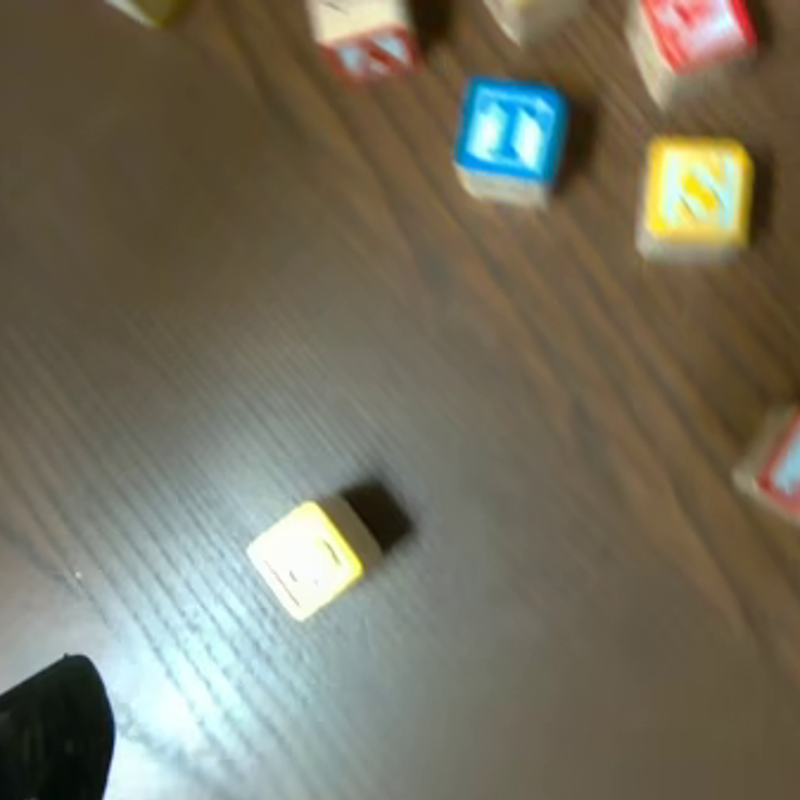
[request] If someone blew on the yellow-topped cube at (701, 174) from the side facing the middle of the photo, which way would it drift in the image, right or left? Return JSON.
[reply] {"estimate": "right"}
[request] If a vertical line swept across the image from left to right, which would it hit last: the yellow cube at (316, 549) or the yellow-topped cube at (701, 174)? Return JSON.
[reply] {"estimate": "the yellow-topped cube"}
